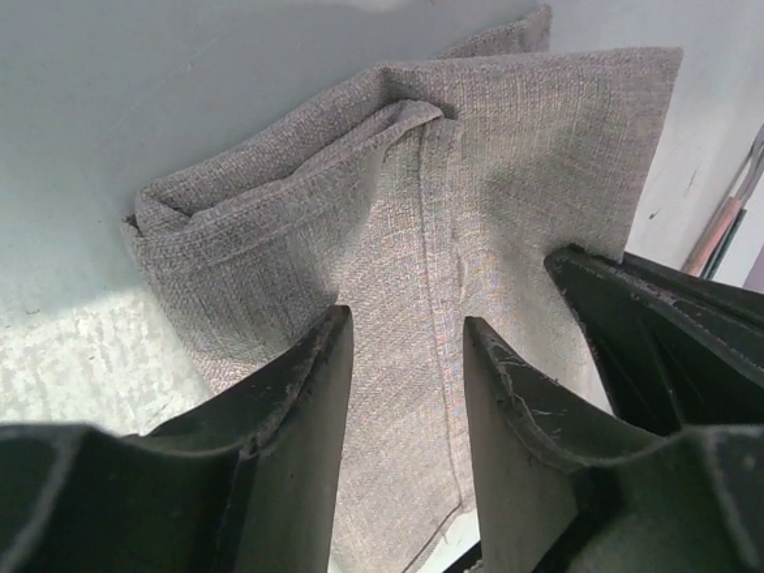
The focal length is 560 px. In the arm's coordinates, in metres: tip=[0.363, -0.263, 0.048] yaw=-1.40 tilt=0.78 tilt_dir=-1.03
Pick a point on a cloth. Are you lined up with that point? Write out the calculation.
Cloth: at (391, 206)
Spot straight below the gripper: (342, 281)
Error right in the picture ≈ 0.021 m
Error up in the picture ≈ 0.018 m
Picture right, in the arm's axes = (cos(yaw), sin(yaw)) = (cos(-1.40), sin(-1.40)) = (0.170, -0.985)
Picture up, in the arm's axes = (-sin(yaw), cos(yaw)) = (0.985, 0.170)
Move = error right * picture right + error up * picture up = 0.021 * (0.170, -0.985) + 0.018 * (0.985, 0.170) = (0.021, -0.018) m
New position = tip + move = (0.363, -0.263) + (0.021, -0.018) = (0.384, -0.281) m
Length of the move = sqrt(0.021^2 + (-0.018)^2) = 0.028 m
Lined up (within 0.02 m)? 0.028 >= 0.02, so no
